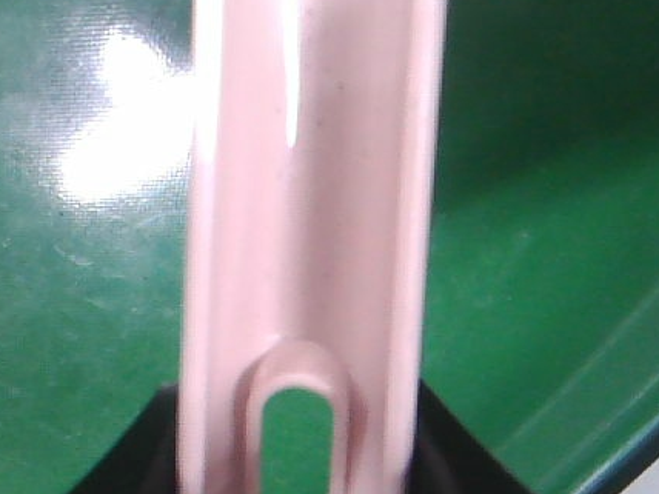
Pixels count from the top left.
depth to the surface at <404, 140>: 11.0 centimeters
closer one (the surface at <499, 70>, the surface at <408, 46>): The surface at <408, 46>
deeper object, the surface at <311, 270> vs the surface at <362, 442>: The surface at <311, 270>
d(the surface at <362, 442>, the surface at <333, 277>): 2.8 centimeters
